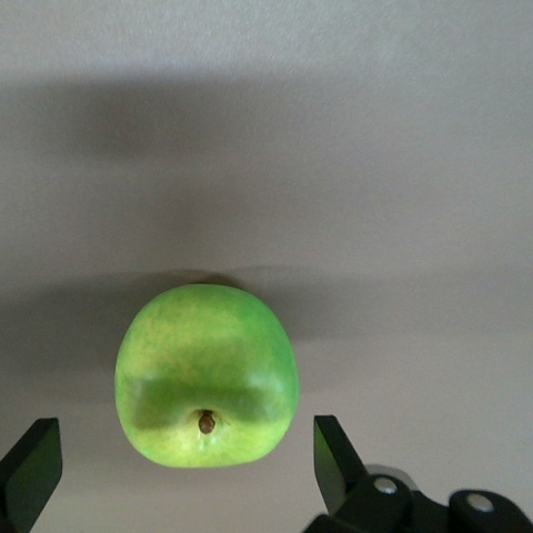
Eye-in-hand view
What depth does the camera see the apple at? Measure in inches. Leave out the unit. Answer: 6.6
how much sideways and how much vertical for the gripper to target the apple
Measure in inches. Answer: right by 0.3, up by 0.6
